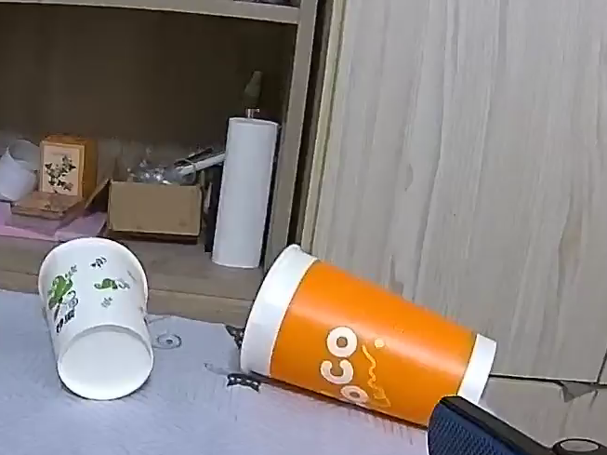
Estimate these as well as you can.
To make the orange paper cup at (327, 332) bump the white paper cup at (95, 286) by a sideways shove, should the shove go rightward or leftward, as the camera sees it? leftward
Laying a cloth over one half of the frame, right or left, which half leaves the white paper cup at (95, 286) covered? left
